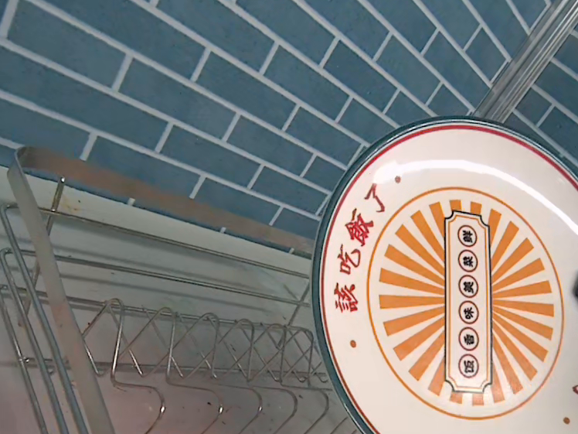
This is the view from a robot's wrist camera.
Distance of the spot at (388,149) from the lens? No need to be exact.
26 centimeters
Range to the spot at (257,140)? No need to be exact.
69 centimeters
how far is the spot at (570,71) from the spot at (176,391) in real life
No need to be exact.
69 centimeters
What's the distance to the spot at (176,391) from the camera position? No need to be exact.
41 centimeters
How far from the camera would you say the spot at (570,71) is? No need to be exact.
76 centimeters
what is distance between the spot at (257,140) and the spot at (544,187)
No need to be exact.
45 centimeters
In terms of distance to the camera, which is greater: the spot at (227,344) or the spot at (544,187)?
The spot at (227,344)
